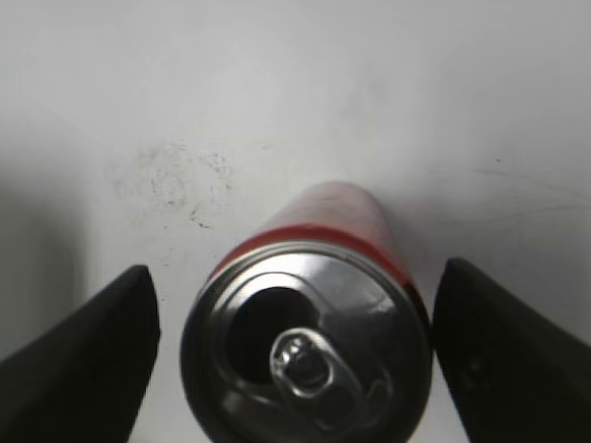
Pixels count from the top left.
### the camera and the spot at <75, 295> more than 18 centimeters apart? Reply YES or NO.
YES.

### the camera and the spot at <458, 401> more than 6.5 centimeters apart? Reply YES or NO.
YES.

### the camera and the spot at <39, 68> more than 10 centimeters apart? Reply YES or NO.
YES.

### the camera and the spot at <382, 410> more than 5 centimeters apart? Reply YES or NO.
YES.

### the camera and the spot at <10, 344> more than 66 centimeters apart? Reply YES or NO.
NO.

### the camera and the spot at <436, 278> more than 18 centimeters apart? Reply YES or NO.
YES.

